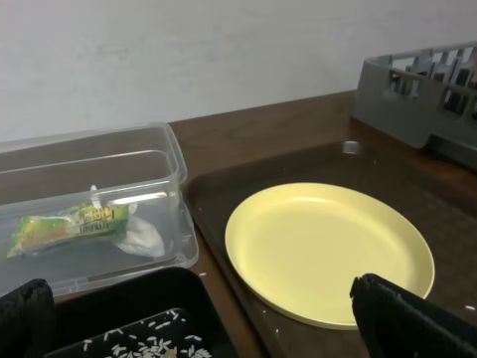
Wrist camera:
- In tool terms, how much left/right and up/down until the tool tip points at the black bin at (140, 305)? Reply in plain English.
- You'd go 1.9 inches to the left and 5.3 inches down.
- Given the gripper's current pointing direction, how far ahead of the fingertips is the black bin at (140, 305)? Reply in plain English.
- That'd be 4.7 inches.
- Along the gripper's axis, how far is the green-yellow wrapper at (64, 231) ahead of the jaws? Reply in plain English.
- 7.9 inches along the approach axis.
- If the hand keeps moving straight where it points, how far until the fingertips are level with the brown tray at (476, 229)? Reply in plain English.
- Roughly 8.1 inches.
- How much do the fingers need to go left or right to get in line with the yellow plate at (328, 248)? Reply in plain English.
- About 5.1 inches to the right, I think.
- Is the green-yellow wrapper at (64, 231) positioned to the left or right of the gripper in this frame? Reply in plain English.
- Left for the green-yellow wrapper at (64, 231).
